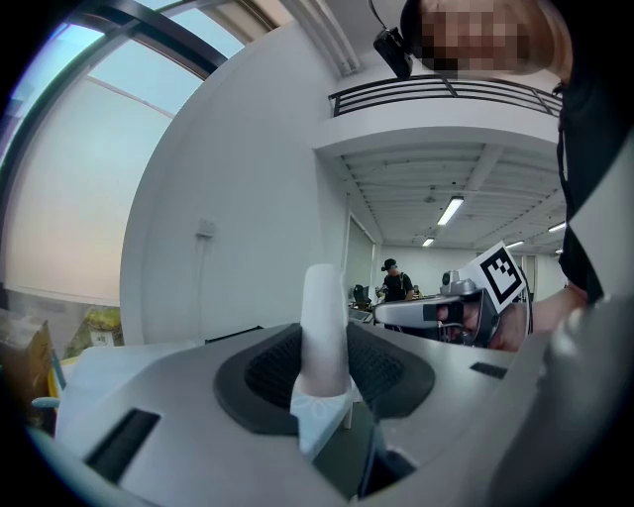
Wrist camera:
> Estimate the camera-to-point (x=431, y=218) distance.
approx. 3.14 meters
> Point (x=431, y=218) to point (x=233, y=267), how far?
approx. 4.13 meters
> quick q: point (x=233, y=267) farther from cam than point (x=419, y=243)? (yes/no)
no
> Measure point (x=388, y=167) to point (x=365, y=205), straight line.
approx. 1.24 meters
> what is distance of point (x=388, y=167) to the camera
approx. 1.95 meters
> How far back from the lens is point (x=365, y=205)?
approx. 3.17 meters
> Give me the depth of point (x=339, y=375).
approx. 0.10 meters
